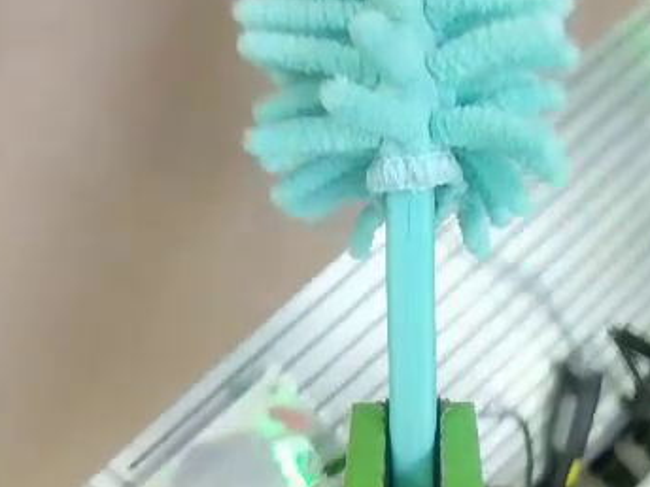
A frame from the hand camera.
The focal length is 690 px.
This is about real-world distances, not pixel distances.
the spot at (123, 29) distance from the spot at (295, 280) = 0.215 meters
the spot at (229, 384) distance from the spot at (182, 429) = 0.066 meters
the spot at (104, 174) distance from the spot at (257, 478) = 0.334 meters
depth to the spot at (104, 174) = 0.445 meters
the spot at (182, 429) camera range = 0.650 meters
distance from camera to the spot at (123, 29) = 0.426 meters
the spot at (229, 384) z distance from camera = 0.657 meters
